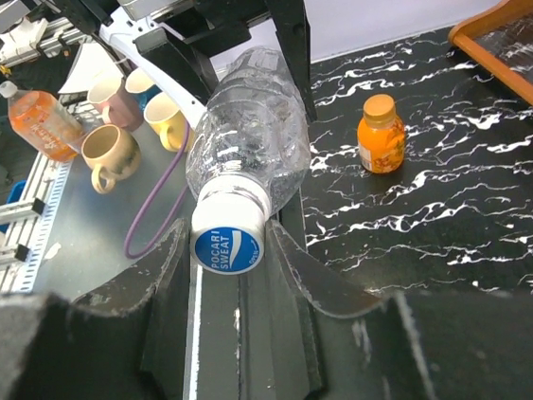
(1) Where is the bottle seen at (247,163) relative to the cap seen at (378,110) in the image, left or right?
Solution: left
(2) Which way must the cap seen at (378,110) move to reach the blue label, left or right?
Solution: left
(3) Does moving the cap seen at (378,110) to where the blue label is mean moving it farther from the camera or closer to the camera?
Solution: closer
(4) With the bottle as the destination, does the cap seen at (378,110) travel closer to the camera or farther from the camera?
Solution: closer
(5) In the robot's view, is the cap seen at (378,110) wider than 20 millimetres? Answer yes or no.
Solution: yes
